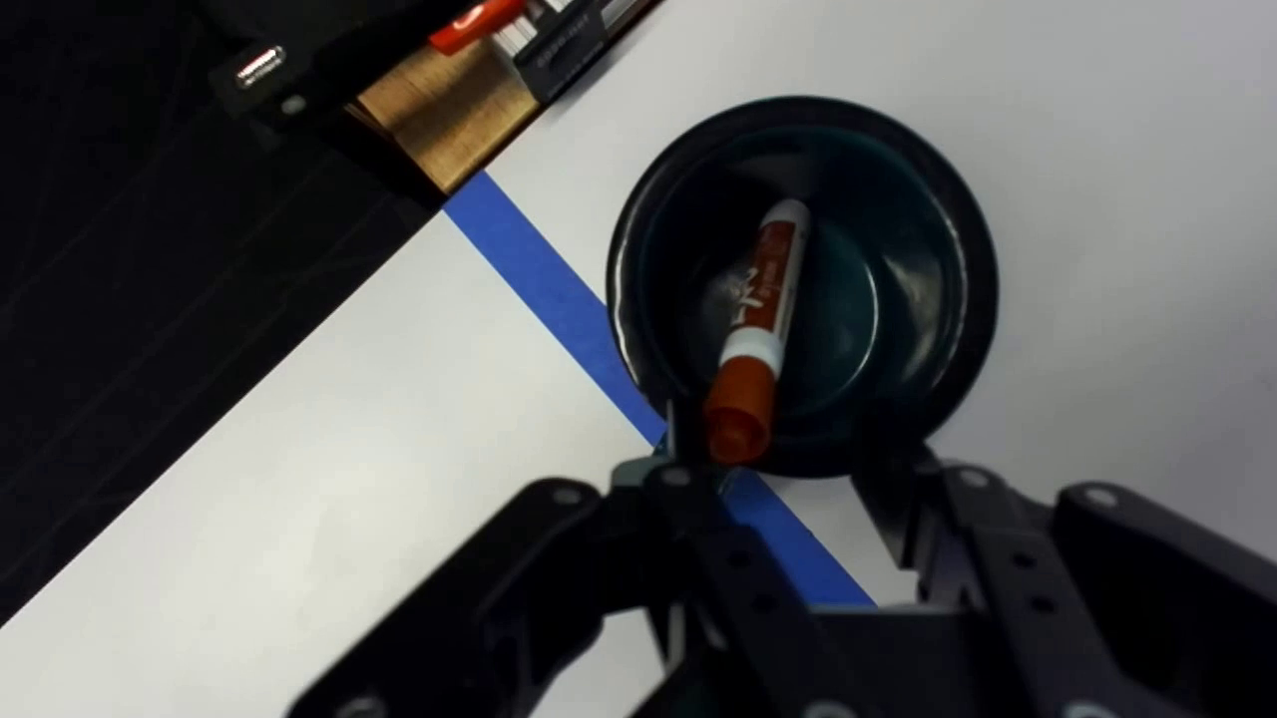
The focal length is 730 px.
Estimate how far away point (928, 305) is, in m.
0.22
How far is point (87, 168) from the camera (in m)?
1.13
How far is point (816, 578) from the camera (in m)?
0.28
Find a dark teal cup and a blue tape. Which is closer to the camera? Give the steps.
Dark teal cup: at (898, 285), depth ≈ 24.1 cm
Blue tape: at (499, 230), depth ≈ 29.5 cm
Depths: 24.1 < 29.5
Answer: dark teal cup
